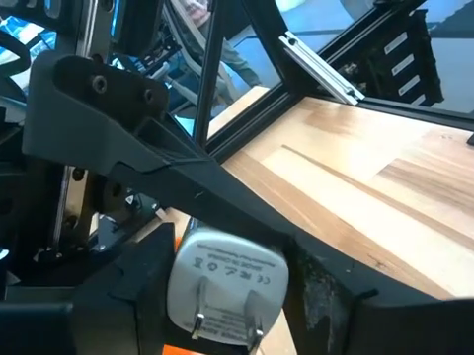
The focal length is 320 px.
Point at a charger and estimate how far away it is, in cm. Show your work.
Position in the image: (227, 286)
Opposite edges: (171, 274), (281, 307)
Size in pixels = sqrt((281 - 171)^2 + (307 - 274)^2) = 115 px
Physical size: about 3.0 cm
Depth = focal length * physical size / size in pixels = 320 * 3.0 / 115 = 8.3 cm
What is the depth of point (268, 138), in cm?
50.9
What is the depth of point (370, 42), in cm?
52.4
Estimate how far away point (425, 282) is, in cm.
22.7
